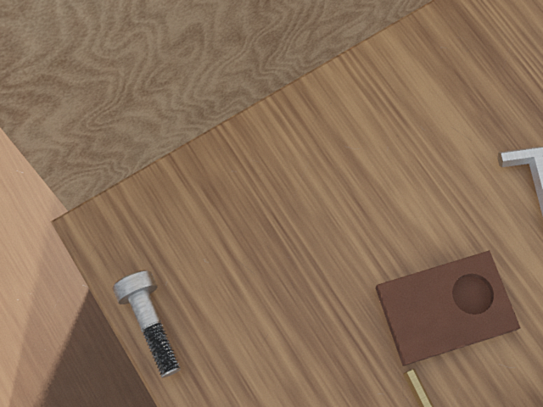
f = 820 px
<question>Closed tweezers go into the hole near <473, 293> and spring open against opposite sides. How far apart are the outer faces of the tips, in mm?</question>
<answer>23 millimeters</answer>
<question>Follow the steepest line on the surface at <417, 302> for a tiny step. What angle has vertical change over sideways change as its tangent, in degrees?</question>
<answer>0 degrees</answer>
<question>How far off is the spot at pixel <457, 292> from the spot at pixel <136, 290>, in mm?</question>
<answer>176 millimeters</answer>
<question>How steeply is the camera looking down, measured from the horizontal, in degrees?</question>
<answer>72 degrees</answer>
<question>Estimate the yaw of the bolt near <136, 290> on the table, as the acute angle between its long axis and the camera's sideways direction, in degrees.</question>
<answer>65 degrees</answer>
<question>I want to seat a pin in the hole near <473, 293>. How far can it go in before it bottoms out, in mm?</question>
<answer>6 millimeters</answer>
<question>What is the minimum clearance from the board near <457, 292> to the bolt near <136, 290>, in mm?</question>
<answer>114 millimeters</answer>
